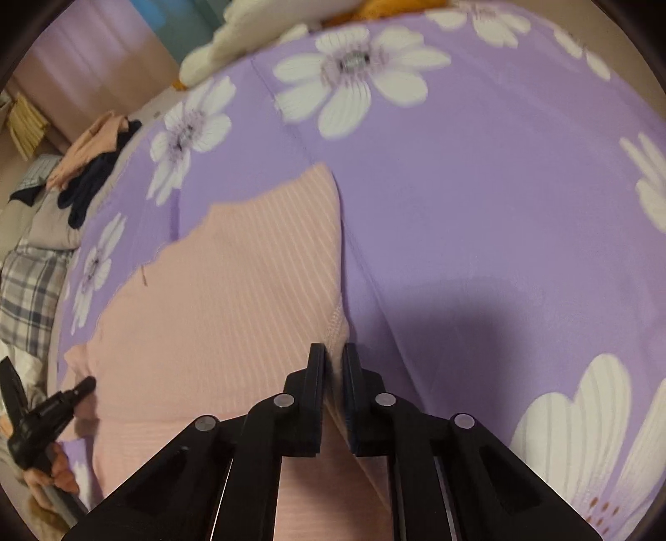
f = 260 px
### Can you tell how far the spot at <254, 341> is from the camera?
14.3cm from the camera.

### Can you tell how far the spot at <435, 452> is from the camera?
6.4cm from the camera.

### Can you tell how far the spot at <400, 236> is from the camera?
14.7cm from the camera.

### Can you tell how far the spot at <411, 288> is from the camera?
13.3cm from the camera.

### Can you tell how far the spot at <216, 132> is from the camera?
29.3cm from the camera.

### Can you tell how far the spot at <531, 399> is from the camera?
8.7cm from the camera.

